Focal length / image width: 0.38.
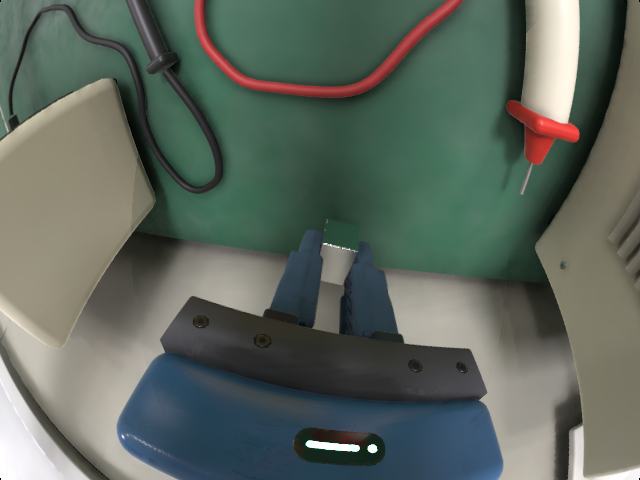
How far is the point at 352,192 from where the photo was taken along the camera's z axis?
0.511 ft

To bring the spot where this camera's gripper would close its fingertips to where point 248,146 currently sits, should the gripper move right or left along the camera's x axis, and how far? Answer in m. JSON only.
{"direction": "left", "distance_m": 0.055}

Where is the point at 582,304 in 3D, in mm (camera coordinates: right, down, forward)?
(163, 40, 80)

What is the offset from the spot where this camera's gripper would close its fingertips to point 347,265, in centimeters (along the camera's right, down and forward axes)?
(0.7, 0.5, -1.6)

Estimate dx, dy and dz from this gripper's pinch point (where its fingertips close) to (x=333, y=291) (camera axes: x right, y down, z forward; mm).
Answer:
(3, 35, 52)

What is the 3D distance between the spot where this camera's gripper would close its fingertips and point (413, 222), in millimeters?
64

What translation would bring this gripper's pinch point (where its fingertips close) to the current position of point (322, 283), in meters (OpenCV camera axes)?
(-0.007, 0.029, 0.057)

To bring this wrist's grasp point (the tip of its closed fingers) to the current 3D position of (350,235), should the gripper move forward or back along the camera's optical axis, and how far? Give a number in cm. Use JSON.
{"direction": "back", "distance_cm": 1.9}

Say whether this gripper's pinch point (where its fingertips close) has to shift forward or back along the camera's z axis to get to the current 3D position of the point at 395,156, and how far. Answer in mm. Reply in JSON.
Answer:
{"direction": "back", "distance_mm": 21}

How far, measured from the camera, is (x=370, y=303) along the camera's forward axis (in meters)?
0.095

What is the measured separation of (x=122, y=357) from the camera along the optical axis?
0.144 meters

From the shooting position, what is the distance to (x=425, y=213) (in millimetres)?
157

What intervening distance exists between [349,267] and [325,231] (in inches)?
1.00

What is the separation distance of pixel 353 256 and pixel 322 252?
0.017 metres

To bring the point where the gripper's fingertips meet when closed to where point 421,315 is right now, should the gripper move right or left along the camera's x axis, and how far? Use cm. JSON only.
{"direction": "right", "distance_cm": 7.8}

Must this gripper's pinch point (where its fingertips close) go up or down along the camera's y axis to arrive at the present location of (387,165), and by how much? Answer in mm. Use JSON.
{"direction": "up", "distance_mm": 55}

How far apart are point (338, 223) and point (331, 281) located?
0.038 meters

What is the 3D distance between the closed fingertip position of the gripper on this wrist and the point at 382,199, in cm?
4.9

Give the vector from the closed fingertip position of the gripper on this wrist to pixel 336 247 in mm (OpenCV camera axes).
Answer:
(0, -6, -26)

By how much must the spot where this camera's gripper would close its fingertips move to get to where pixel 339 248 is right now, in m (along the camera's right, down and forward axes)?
(0.001, -0.005, -0.025)
